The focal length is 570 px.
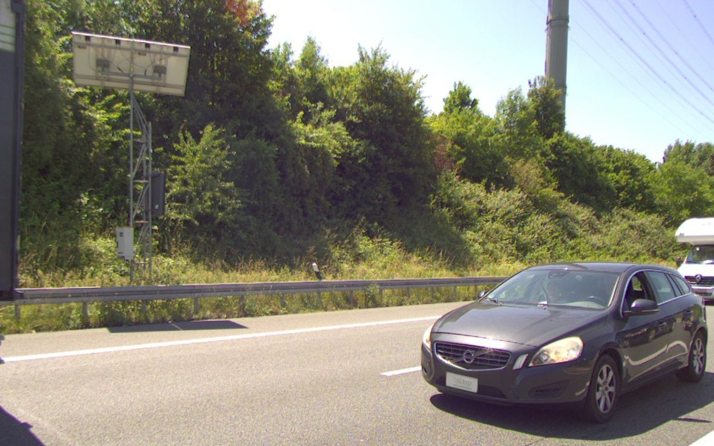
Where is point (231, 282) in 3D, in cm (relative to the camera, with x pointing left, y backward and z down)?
(329, -1474, 149)

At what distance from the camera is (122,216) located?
17192 mm

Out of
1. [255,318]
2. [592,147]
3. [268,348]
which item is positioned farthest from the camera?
[592,147]

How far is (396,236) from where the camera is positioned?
25.5 metres

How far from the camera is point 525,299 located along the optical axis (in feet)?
22.1

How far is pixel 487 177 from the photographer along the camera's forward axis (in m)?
35.2

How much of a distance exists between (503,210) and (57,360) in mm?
29092

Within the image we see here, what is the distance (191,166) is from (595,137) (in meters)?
50.4

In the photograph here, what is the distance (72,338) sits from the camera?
9427mm

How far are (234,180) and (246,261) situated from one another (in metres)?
3.19

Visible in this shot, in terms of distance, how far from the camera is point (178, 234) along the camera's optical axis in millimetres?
17518

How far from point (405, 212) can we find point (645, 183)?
1420 inches

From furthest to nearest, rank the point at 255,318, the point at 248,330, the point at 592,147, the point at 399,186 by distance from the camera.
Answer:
1. the point at 592,147
2. the point at 399,186
3. the point at 255,318
4. the point at 248,330

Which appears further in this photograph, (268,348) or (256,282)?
(256,282)

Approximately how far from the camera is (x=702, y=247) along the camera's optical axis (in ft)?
73.8

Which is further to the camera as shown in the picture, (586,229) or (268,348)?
(586,229)

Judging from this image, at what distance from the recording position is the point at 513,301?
6387 mm

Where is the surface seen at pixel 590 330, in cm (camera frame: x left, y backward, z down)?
(-210, -535, 94)

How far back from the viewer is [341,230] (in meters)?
24.3

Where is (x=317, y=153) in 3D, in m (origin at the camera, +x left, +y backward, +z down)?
(1.73, -24.91, -2.88)

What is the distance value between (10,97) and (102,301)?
7.93 m

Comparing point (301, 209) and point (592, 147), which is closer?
point (301, 209)

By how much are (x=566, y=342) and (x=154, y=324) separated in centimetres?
895
